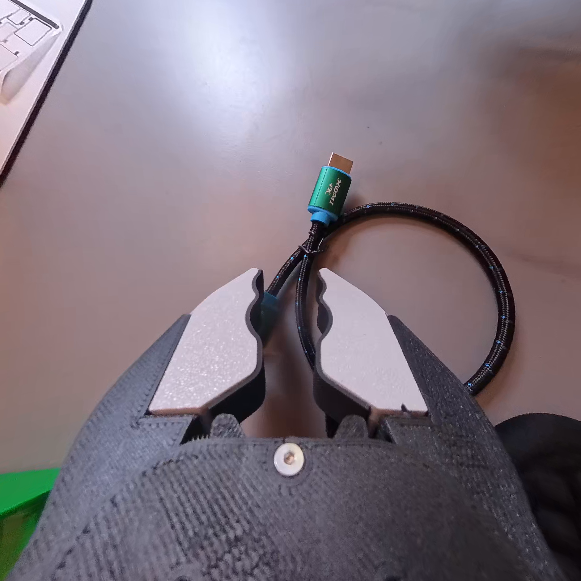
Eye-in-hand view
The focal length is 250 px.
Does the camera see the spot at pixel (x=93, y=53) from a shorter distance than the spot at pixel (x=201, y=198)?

No.

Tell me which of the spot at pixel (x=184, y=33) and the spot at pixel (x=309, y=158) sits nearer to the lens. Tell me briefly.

That would be the spot at pixel (x=309, y=158).

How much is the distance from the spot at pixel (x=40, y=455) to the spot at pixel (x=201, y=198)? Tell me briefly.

Best guess: 208 mm.

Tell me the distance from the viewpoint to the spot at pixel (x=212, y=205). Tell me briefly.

It's roughly 175 mm from the lens.

